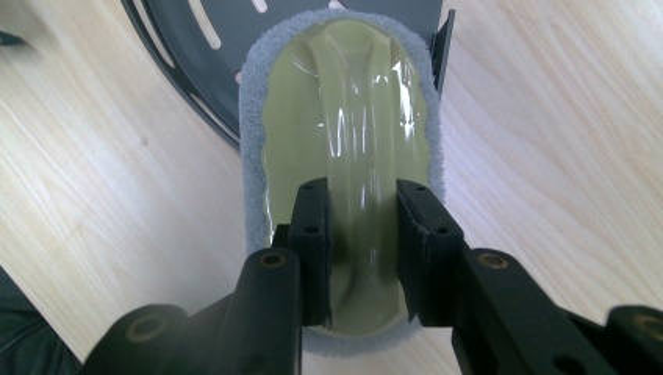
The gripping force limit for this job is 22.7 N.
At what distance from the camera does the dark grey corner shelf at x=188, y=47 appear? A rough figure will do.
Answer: 23 centimeters
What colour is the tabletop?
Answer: The tabletop is a light beige wood colour.
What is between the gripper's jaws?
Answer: The green handle of a scrubber
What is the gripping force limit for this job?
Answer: 22.7 N
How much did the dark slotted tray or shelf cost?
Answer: I can't tell its price from a photo.
